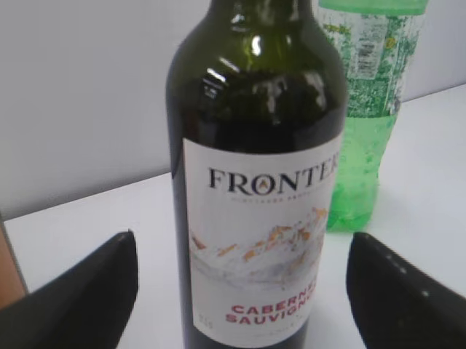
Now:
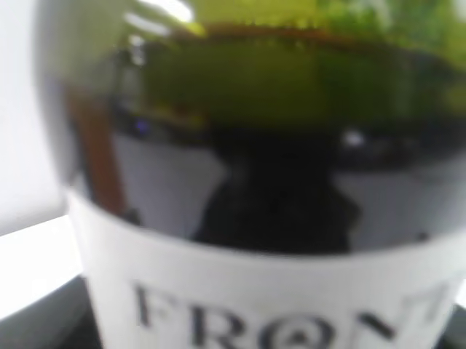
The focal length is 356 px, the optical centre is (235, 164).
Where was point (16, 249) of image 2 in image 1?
[71, 214]
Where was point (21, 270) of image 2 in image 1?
[77, 228]
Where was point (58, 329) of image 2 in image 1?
on the gripper
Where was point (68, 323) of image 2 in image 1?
on the gripper
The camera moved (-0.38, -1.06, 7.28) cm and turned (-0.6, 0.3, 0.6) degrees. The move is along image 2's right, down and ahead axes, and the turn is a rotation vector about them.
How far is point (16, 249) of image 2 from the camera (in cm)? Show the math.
In image 1: (71, 214)
Lens distortion: small
Corrected for the turn = (71, 214) rotated by (0.6, -0.3, -0.6) degrees = (69, 212)
Parallax in x = 69 - 16 = 53 px
Pixels from centre = 69 - 235 = -166 px
Depth = (focal length * move right - pixels from centre * move ahead) / parallax = (356 * (-0.38) - (-166) * 7.28) / 53 = (-135.28 - (-1208.48)) / 53 = 1073.2 / 53 = 20.2 cm
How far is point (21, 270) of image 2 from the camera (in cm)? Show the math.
In image 1: (77, 228)
Lens distortion: small
Corrected for the turn = (77, 228) rotated by (0.6, -0.3, -0.6) degrees = (76, 226)
Parallax in x = 76 - 21 = 55 px
Pixels from centre = 76 - 235 = -159 px
Depth = (focal length * move right - pixels from centre * move ahead) / parallax = (356 * (-0.38) - (-159) * 7.28) / 55 = (-135.28 - (-1157.52)) / 55 = 1022.24 / 55 = 18.6 cm
